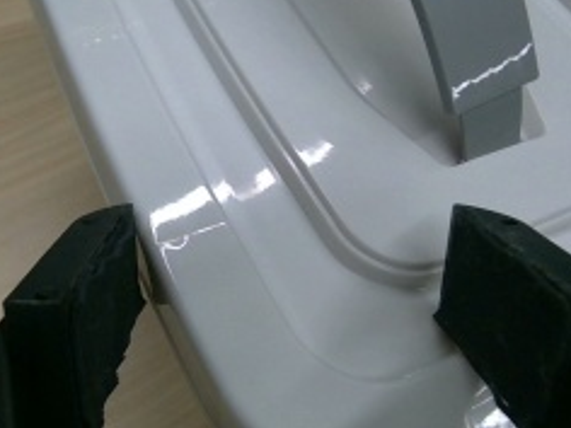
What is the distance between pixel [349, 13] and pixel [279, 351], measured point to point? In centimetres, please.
12.6 cm

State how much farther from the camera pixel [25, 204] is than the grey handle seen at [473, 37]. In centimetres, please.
11.3 cm

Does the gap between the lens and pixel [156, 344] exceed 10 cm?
Yes

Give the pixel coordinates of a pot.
Not in this picture

